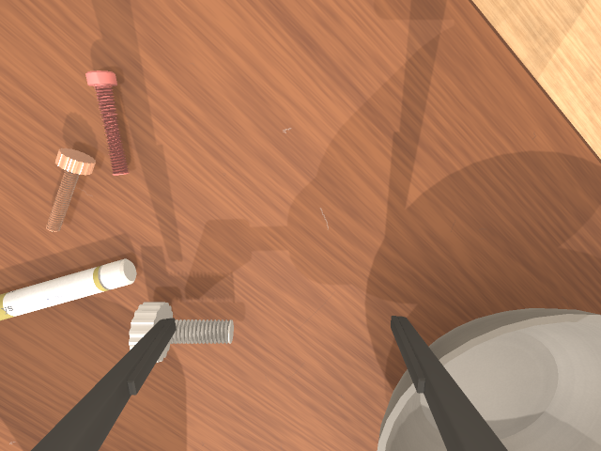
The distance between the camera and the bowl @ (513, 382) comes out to 16.3 cm.
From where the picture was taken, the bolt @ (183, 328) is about 14.0 cm away.
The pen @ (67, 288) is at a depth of 13.9 cm.
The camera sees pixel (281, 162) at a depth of 13.5 cm.
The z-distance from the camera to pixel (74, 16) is 12.0 cm.
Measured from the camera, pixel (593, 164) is 13.7 cm away.
